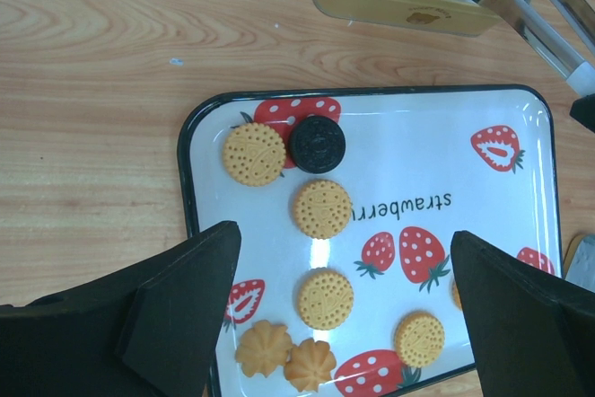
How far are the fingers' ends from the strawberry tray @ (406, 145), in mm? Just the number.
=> 215
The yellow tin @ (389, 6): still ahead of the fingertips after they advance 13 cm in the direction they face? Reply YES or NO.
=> YES
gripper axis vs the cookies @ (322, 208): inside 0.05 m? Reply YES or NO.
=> NO
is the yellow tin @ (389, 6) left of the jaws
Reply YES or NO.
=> NO
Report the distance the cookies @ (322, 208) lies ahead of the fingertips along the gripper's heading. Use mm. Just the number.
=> 104
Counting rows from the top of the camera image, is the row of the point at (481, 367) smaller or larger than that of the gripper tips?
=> larger
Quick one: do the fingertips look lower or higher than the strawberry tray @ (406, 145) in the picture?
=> lower
